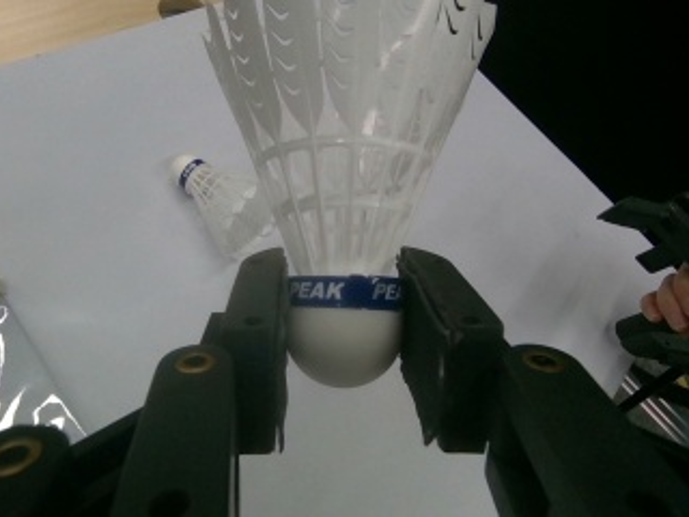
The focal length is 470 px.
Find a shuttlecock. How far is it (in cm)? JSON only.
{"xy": [231, 205], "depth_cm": 29.3}
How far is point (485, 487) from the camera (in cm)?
32.3
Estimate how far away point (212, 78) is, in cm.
39.4
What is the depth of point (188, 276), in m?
0.317
